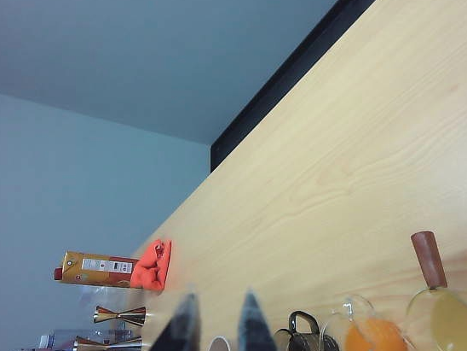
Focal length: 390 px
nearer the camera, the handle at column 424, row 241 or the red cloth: The handle
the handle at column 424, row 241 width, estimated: 1.7cm
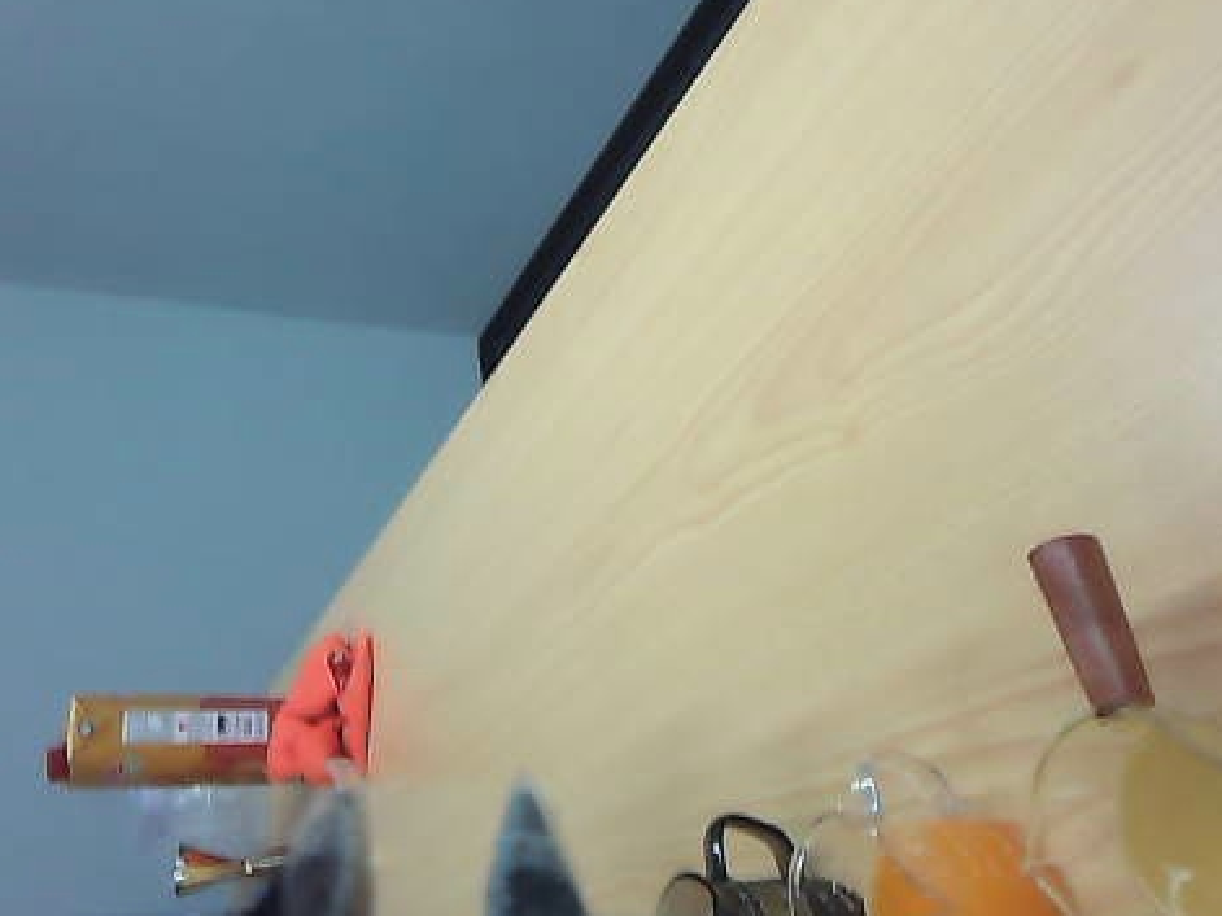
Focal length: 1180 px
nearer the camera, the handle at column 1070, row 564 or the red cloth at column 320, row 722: The handle
